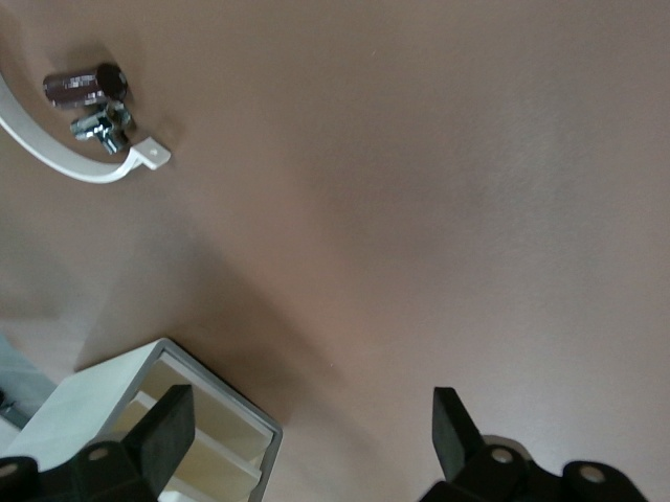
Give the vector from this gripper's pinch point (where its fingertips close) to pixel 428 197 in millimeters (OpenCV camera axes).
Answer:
(85, -111, 172)

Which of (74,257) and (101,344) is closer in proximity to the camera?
(74,257)

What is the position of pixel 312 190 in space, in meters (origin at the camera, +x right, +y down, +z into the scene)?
(-0.023, -0.057, 0.361)

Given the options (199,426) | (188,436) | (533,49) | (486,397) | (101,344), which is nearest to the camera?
(188,436)

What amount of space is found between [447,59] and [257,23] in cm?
13.3

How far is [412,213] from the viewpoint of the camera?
1.148 ft

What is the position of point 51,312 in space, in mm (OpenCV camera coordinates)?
(-463, 92, 650)

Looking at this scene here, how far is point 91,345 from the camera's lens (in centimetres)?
69.2

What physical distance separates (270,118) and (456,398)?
0.26m

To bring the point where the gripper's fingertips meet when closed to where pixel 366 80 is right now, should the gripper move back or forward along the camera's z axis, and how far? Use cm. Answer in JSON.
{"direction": "forward", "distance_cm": 12.2}

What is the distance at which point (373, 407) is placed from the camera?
586 millimetres

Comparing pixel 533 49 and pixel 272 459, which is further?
pixel 272 459

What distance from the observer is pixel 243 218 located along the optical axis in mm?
405

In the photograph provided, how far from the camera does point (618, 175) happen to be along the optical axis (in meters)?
0.28

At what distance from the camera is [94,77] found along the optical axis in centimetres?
31.3

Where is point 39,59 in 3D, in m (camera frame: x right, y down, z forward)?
(-0.256, -0.168, 0.345)

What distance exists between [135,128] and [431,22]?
26.9 cm

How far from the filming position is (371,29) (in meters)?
0.27

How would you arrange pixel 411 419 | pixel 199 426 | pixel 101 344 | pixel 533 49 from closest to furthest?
pixel 533 49 < pixel 411 419 < pixel 199 426 < pixel 101 344

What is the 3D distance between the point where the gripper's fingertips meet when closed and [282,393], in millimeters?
495

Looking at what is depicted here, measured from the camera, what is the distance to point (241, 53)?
0.30m

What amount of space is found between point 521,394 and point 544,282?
7.26 inches

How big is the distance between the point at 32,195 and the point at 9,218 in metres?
0.08

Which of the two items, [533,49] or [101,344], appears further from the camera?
[101,344]

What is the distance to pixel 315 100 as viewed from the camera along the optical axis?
0.31m

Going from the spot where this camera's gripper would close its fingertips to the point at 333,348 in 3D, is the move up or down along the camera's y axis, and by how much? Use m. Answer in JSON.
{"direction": "down", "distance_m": 0.056}

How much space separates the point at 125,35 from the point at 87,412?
1.626 feet
